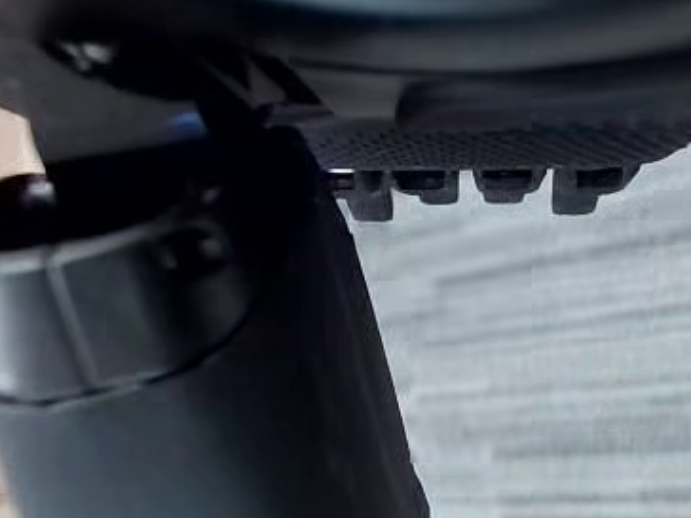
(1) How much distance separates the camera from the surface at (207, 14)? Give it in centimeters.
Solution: 4.8 centimeters.
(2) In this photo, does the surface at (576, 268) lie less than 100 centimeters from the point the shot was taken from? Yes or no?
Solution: Yes.
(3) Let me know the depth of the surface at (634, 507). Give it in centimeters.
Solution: 55.8 centimeters.
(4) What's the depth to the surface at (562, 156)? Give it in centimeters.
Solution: 7.3 centimeters.
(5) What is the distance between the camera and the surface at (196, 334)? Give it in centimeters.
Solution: 3.9 centimeters.
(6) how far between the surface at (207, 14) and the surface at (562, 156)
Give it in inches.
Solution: 1.8 inches.
